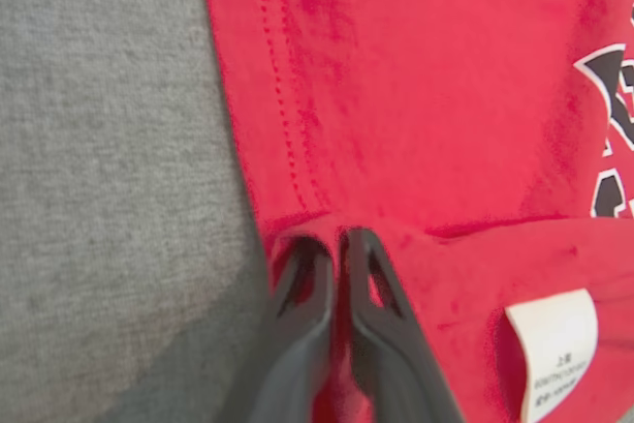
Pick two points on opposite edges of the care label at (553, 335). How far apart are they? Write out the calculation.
True size: about 2.7 cm
Edges: (548, 297), (563, 400)
Size in the image = sqrt((563 - 548)^2 + (400 - 297)^2) = 104 px
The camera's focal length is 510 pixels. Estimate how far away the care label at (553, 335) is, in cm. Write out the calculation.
Distance = focal length * true size / size in the image = 510 * 2.7 / 104 = 13.2 cm
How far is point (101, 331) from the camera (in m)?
0.083
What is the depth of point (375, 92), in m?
0.123
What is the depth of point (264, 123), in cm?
10.4
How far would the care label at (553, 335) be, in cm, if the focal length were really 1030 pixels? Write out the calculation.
Distance = focal length * true size / size in the image = 1030 * 2.7 / 104 = 26.7 cm
